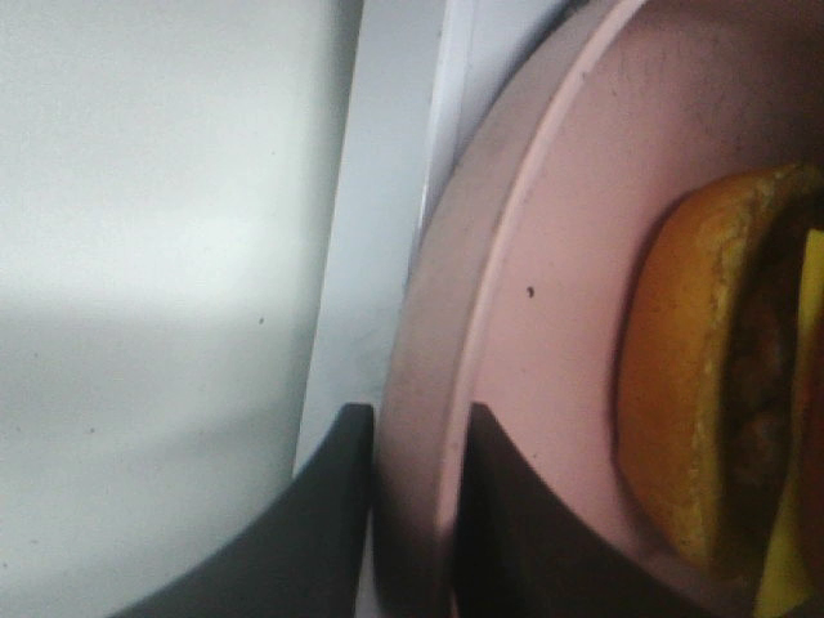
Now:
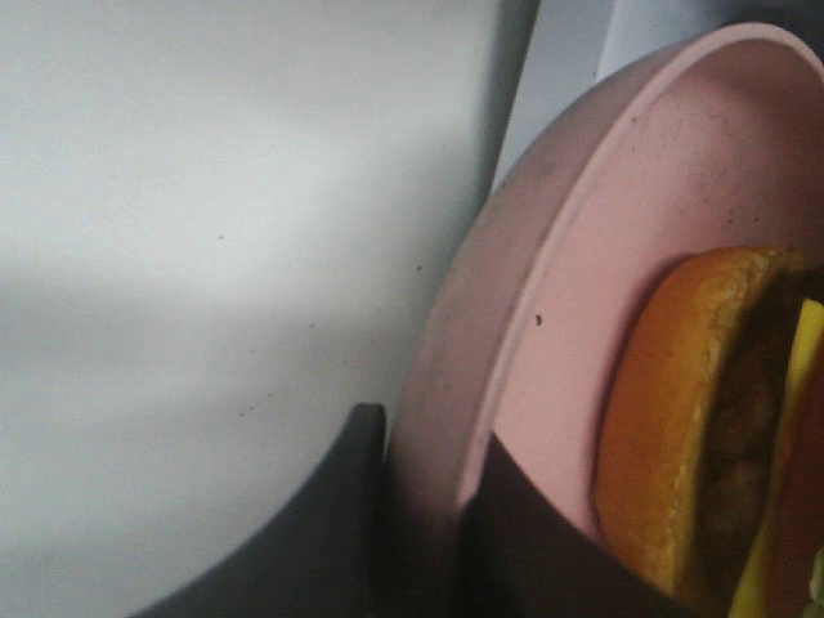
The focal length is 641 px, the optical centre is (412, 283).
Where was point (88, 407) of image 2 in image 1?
out of view
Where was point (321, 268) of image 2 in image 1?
[100, 355]
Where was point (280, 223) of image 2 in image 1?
[15, 302]
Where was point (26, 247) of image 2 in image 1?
out of view
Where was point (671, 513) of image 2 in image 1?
moved
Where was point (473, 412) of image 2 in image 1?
moved
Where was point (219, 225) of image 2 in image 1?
out of view
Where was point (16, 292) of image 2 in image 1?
out of view
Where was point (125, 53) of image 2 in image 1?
out of view
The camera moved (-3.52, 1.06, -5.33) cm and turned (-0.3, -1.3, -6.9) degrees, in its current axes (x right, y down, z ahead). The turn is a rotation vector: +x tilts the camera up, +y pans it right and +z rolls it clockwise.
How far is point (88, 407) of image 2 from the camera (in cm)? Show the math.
Match in image 1: out of view, so can't triangulate
Depth ≈ 15.0 cm
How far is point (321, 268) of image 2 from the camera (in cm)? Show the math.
Match in image 1: (100, 355)
Lens distortion: small
Without the rotation = (100, 355) rotated by (0.3, 1.3, 6.9) degrees = (112, 314)
Disparity in x = 112 - 321 = -209 px
Pixels from centre = 112 - 412 = -300 px
Depth = (focal length · move right - pixels from centre · move ahead) / disparity = (641 · (-3.52) - (-300) · (-5.33)) / (-209) = (-2256.32 - 1599) / (-209) = -3855.32 / (-209) = 18.4 cm
